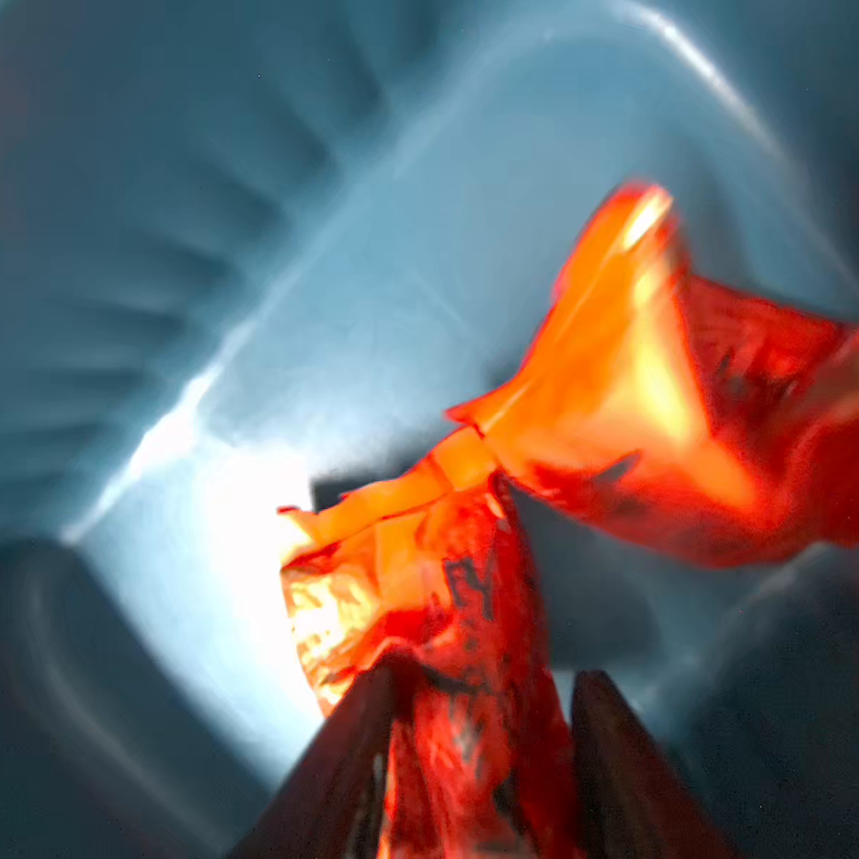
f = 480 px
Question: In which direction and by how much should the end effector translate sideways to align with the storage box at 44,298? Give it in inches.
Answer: 2.8in left.

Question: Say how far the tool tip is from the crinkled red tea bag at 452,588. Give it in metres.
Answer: 0.027m.

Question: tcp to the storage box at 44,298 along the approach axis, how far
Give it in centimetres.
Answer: 1.4cm.

